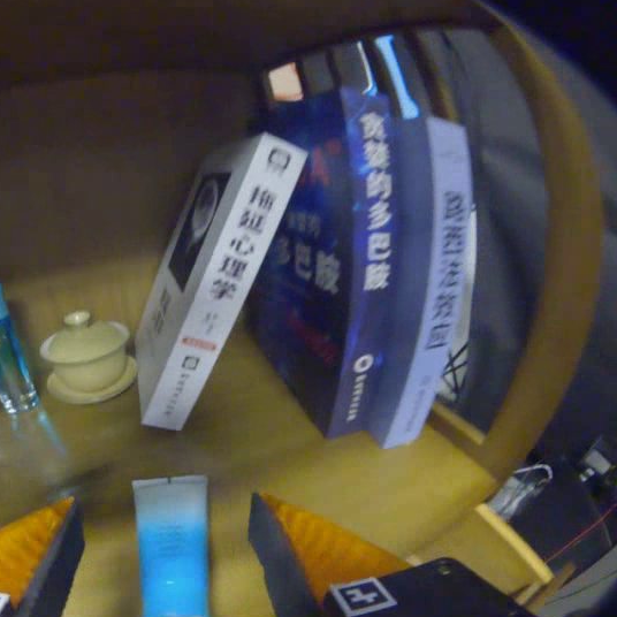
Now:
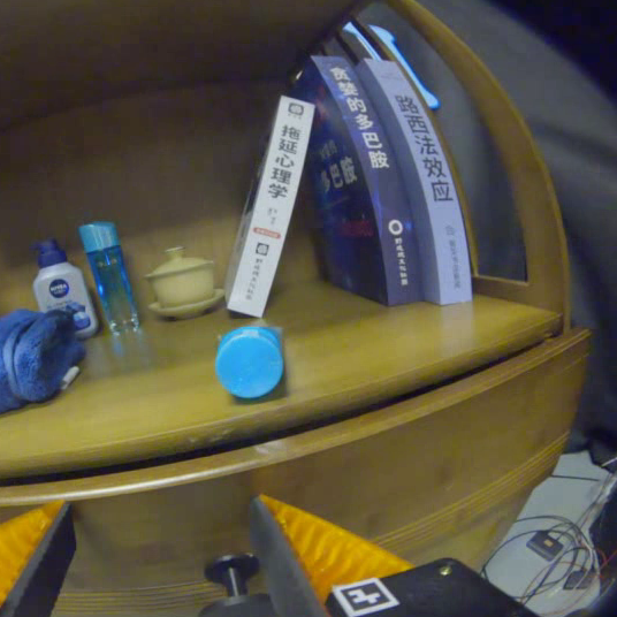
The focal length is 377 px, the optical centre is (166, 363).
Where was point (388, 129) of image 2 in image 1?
[407, 231]
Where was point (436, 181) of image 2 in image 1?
[440, 323]
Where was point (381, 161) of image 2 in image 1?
[379, 279]
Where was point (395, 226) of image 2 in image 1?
[364, 362]
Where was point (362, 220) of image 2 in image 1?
[324, 338]
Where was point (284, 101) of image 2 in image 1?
[265, 144]
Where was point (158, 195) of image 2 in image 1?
[59, 223]
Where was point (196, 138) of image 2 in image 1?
[118, 146]
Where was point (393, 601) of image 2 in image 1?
on the gripper
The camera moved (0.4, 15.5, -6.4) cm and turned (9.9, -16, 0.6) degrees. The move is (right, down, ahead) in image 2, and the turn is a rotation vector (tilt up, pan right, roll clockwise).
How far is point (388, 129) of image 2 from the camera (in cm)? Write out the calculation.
Match in image 1: (407, 231)
Lens distortion: too large to triangulate
Estimated depth ≈ 20.4 cm
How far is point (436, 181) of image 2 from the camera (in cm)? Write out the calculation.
Match in image 1: (440, 323)
Lens distortion: too large to triangulate
Estimated depth ≈ 19.6 cm
